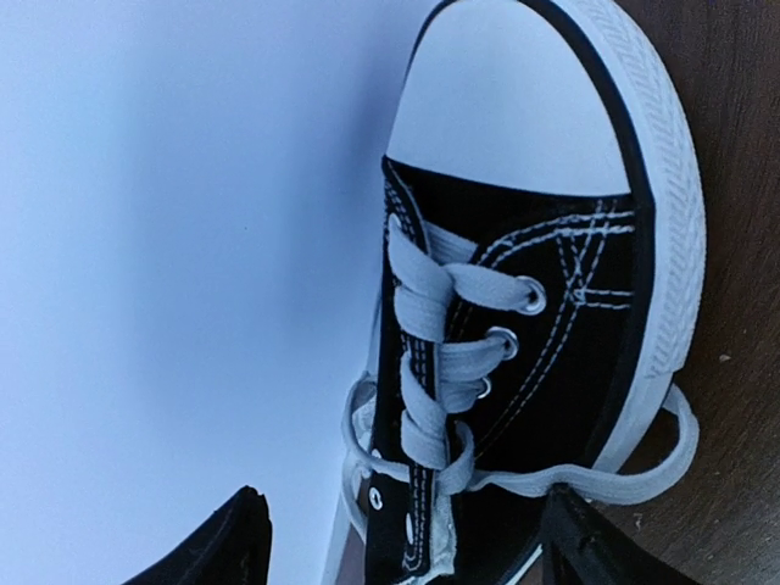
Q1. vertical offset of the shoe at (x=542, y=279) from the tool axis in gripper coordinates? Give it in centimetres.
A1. Move 5.8 cm up.

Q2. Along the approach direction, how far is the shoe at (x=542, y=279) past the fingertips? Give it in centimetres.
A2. Roughly 0.9 cm.

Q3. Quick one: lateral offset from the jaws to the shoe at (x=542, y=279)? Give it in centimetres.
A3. Around 2.7 cm right.

